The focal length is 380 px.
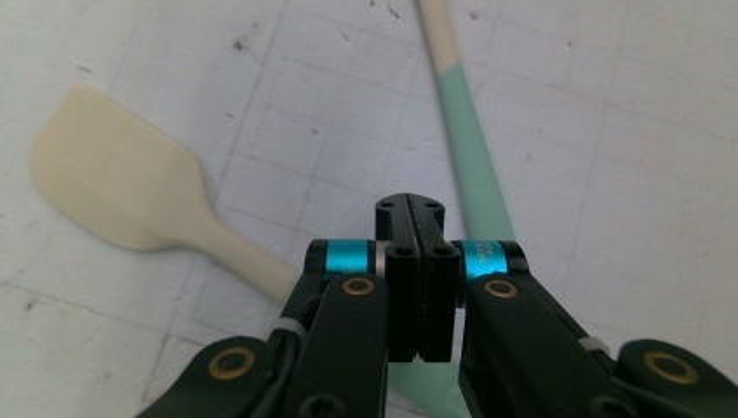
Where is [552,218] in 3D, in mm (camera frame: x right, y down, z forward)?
(65, 3, 133)

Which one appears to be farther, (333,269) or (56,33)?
(56,33)

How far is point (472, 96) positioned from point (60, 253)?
155mm

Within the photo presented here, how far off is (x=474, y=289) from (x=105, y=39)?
158mm

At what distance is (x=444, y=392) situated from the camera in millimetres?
124

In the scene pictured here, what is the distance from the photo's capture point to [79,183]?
132 mm

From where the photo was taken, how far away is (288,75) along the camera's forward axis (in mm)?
138

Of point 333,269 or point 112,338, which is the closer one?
point 333,269

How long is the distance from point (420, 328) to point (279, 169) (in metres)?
0.080

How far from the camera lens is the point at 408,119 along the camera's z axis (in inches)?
5.39

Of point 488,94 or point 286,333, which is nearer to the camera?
point 286,333

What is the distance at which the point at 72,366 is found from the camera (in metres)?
0.124

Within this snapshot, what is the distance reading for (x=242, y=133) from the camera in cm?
13.5

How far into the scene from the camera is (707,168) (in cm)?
13.6

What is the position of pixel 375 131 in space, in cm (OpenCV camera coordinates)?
(0.2, -2.8, 13.6)

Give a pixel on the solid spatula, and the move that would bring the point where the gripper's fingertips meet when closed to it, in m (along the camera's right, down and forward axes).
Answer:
[112, 195], offset (-0.100, -0.012, 0.018)

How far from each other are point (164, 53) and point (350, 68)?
0.069 m

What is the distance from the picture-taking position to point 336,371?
1.98 inches
